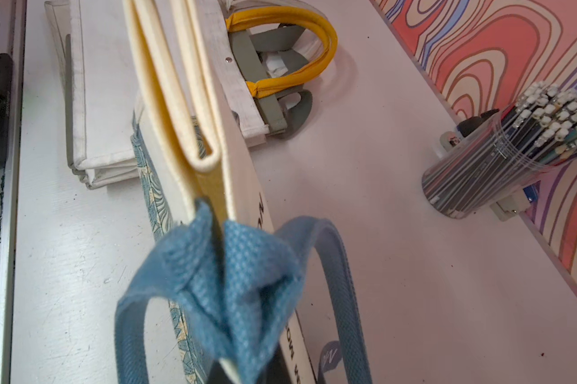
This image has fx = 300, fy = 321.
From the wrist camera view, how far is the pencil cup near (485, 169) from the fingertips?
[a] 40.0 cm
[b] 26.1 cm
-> a
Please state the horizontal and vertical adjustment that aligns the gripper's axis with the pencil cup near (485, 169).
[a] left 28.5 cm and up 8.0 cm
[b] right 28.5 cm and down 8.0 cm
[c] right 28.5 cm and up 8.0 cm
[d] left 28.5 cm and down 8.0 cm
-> b
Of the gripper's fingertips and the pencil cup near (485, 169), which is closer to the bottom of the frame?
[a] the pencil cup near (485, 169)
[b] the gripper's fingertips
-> b
